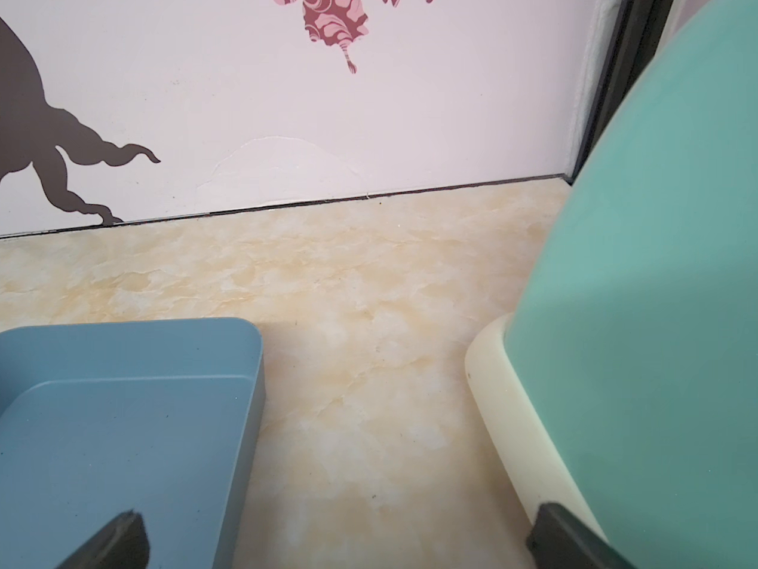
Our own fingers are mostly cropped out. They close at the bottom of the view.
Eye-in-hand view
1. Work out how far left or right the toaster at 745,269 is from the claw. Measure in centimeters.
right 9.2
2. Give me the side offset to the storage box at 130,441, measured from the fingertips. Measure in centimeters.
left 12.5
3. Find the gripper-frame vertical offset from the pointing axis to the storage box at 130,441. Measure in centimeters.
down 8.3
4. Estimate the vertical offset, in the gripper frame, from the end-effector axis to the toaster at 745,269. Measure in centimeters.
up 5.3
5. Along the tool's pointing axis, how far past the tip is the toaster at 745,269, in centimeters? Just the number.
2.4
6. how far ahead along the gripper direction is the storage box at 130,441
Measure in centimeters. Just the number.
11.3
